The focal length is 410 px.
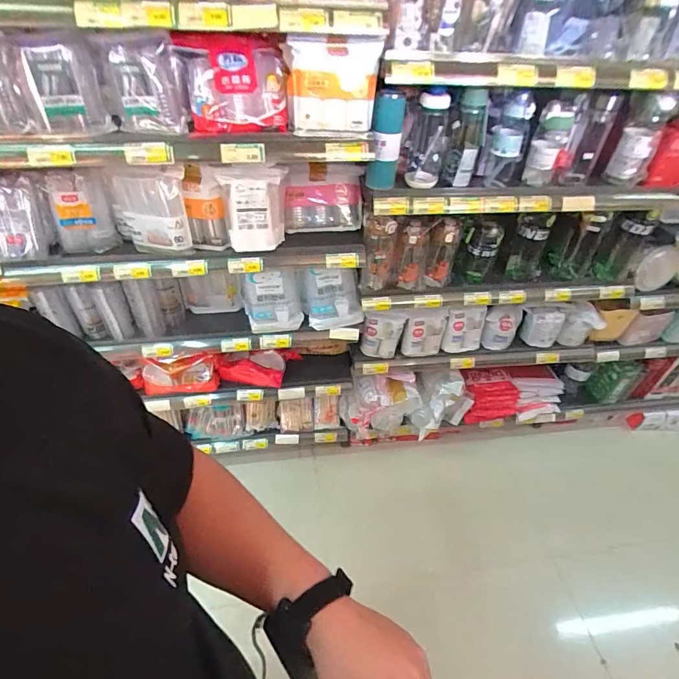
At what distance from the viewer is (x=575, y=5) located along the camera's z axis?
0.838 metres

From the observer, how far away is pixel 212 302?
4.009 feet

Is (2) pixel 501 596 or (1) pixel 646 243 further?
(2) pixel 501 596

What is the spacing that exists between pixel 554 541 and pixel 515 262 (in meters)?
1.272

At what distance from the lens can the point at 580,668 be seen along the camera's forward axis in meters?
1.597

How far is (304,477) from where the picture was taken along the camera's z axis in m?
1.599

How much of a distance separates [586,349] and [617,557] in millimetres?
1007

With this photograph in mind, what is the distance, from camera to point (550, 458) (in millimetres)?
1789

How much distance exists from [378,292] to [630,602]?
6.041 ft

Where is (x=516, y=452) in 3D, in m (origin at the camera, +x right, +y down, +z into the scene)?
(0.775, 0.496, 1.787)

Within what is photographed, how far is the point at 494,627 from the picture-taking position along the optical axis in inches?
64.81

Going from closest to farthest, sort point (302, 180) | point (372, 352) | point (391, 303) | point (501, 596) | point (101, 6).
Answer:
point (101, 6) < point (302, 180) < point (391, 303) < point (372, 352) < point (501, 596)

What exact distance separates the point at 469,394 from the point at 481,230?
688 millimetres

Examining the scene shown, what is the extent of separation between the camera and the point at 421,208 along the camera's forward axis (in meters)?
0.989

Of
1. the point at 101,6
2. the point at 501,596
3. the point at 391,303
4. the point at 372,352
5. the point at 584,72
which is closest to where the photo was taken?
the point at 101,6

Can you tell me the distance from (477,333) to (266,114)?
2.939 ft

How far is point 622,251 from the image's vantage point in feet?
4.044

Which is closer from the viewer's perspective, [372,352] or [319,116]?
[319,116]

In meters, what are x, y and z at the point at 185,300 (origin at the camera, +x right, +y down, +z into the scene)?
(-0.454, -0.116, 1.202)

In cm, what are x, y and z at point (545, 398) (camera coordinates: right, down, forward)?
(81.4, 23.1, 160.6)

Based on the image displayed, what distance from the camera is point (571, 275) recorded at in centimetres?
124.1

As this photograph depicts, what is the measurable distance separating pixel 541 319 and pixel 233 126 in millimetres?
1091
